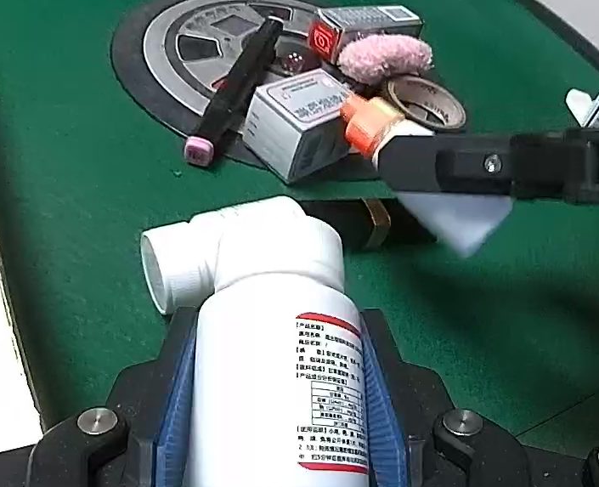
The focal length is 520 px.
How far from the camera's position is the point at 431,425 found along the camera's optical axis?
81mm

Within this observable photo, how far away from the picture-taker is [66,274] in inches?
7.42

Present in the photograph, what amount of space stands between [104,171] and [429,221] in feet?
0.478

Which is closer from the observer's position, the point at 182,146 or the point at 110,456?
the point at 110,456

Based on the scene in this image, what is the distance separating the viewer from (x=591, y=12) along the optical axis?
1.162m

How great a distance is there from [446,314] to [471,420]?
0.487ft

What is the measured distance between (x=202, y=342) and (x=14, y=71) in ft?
0.788

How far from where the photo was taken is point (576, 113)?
396mm

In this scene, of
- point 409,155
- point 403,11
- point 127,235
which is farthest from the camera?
point 403,11

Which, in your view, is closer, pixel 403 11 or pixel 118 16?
pixel 118 16

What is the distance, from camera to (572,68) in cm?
49.2

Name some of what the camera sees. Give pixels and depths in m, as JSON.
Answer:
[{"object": "white pill bottle", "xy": [279, 369], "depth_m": 0.095}, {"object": "bench", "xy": [538, 343], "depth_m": 0.225}]

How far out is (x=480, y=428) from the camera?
0.078 m

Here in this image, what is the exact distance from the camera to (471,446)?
0.074 m

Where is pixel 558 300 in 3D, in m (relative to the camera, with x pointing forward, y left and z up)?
(0.247, -0.134, -0.031)

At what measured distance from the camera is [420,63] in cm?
31.3

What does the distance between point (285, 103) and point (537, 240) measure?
6.26 inches

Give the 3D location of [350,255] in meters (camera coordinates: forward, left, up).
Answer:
(0.233, -0.023, -0.005)
